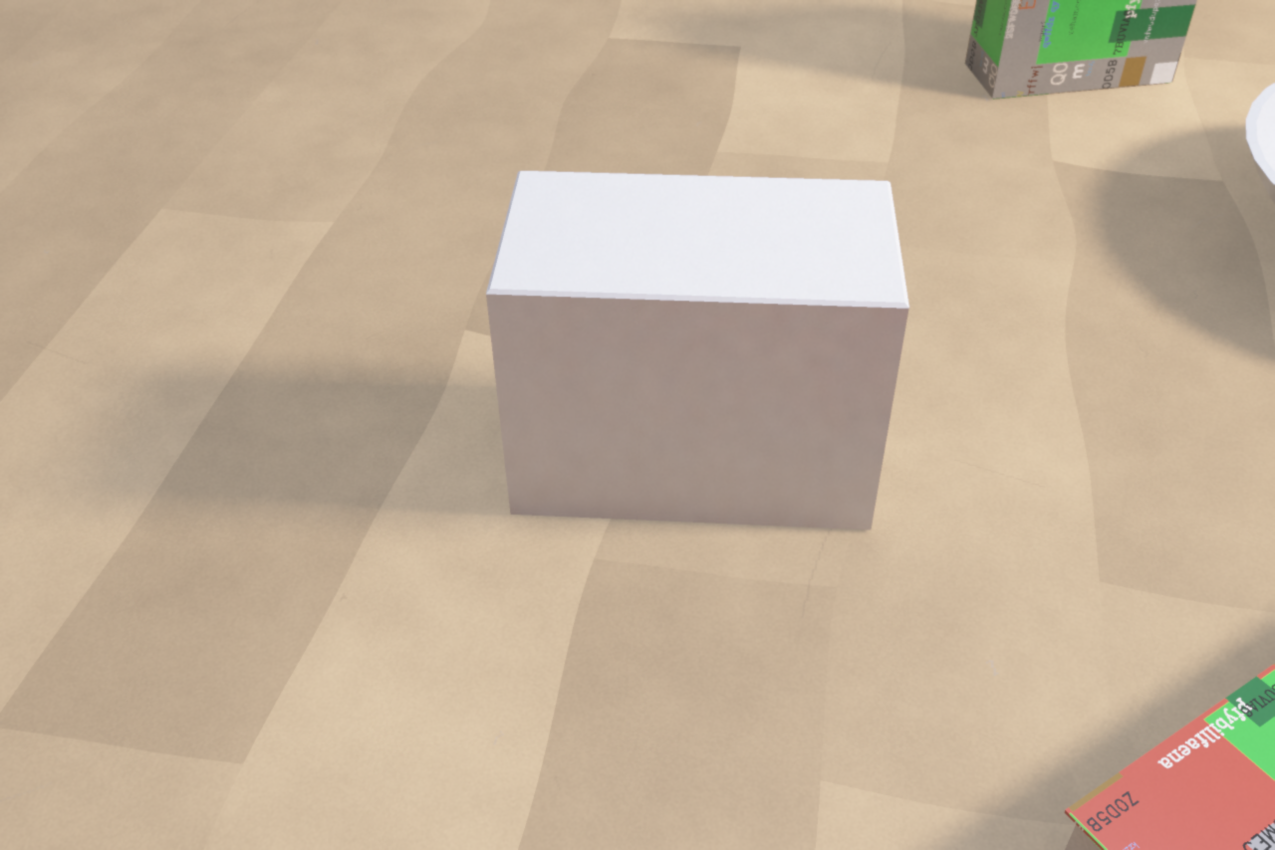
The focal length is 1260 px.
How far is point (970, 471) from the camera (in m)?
0.311
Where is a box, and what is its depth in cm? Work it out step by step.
Pixel: (696, 346)
Opposite edges: (491, 339), (899, 356)
Apparent size = √((899 − 491)² + (356 − 339)²) = 408 px
True size ≈ 8.5 cm
Distance = focal length × true size ÷ apparent size = 1260 × 8.5 ÷ 408 = 26.2 cm
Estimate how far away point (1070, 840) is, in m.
0.221
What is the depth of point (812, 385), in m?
0.267
